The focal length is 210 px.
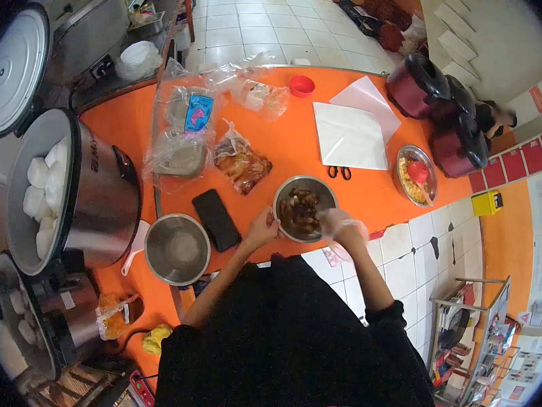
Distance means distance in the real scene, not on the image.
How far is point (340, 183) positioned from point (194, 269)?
50.6cm

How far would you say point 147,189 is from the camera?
514mm

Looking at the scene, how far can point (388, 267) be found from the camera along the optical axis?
1.481 m

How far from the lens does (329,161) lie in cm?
61.4

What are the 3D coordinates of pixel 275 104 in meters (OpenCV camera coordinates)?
(0.013, -0.289, 0.563)

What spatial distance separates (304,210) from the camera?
1.907 ft

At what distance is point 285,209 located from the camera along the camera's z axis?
1.842ft

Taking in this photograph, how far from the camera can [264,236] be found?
445 millimetres

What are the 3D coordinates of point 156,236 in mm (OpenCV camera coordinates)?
(-309, 89, 495)

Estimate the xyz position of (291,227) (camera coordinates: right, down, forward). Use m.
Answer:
(0.055, 0.066, 0.561)

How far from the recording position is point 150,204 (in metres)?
0.515

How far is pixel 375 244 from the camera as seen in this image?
1471 mm

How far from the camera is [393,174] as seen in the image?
2.204ft

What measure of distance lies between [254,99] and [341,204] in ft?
1.369
